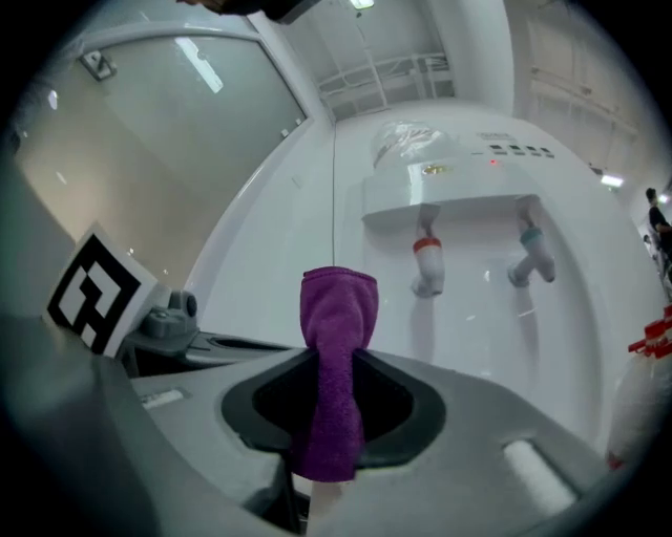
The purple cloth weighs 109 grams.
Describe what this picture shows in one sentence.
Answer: A gray and black gripper holds a purple cloth in front of a white wall fixture with two nozzles, next to a large glass or mirror panel on the left.
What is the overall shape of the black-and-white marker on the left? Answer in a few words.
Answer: Roughly square
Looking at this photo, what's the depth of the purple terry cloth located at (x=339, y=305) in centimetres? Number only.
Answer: 10
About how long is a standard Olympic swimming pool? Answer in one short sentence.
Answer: An Olympic swimming pool is 50 meters long.
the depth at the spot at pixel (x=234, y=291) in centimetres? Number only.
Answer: 48
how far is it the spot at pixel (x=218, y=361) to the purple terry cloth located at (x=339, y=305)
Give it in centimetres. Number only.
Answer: 8
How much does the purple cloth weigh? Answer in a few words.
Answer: 109 grams
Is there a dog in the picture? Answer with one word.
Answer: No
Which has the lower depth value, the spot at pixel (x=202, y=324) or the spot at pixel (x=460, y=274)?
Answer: spot at pixel (x=460, y=274)
